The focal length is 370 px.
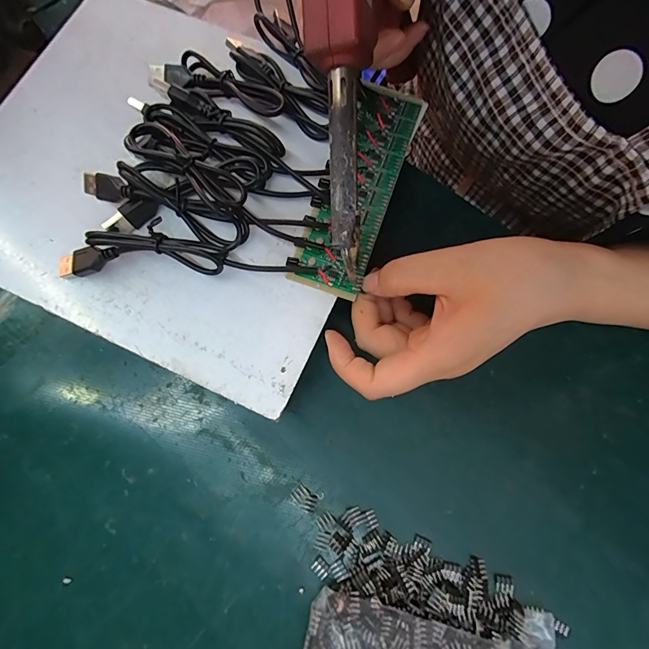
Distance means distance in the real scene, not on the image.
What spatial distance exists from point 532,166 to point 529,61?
0.169 ft

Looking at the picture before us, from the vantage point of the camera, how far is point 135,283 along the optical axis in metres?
0.214

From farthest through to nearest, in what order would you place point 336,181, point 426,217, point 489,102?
point 426,217
point 489,102
point 336,181

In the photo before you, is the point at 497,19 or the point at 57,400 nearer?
the point at 497,19

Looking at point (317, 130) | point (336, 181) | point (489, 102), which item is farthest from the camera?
point (317, 130)

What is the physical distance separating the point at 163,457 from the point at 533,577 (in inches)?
8.69

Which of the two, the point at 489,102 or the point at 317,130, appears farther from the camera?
the point at 317,130

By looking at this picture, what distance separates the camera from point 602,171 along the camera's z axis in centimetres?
18.5

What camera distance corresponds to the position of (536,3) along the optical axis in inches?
7.20

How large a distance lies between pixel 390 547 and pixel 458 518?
1.67 inches

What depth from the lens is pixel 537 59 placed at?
0.187 metres

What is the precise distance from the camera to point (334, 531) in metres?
0.212

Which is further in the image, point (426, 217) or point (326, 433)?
point (426, 217)

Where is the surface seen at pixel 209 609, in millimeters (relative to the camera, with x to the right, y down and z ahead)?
(-63, 157, 205)

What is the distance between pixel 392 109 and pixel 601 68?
0.359 ft

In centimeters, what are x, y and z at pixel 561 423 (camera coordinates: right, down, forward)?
(14.1, 5.9, 22.2)

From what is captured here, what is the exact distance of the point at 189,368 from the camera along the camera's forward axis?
20.3 centimetres

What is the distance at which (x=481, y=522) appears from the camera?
212 millimetres

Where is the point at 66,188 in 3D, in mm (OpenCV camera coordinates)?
(-158, -83, 228)

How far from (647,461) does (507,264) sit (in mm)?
153

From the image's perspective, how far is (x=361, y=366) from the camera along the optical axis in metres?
0.187

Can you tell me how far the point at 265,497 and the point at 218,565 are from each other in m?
0.043

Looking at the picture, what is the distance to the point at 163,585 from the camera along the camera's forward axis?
0.681 feet
